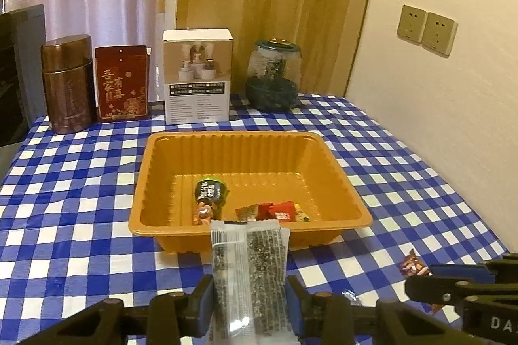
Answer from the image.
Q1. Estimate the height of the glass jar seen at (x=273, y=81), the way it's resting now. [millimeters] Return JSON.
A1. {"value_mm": 159}

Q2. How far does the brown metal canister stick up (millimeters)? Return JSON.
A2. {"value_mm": 189}

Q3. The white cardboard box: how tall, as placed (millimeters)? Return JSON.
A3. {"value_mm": 180}

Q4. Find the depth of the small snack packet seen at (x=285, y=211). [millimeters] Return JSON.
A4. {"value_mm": 389}

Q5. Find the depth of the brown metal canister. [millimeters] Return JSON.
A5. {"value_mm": 445}

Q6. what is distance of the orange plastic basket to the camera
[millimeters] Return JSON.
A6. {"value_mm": 476}

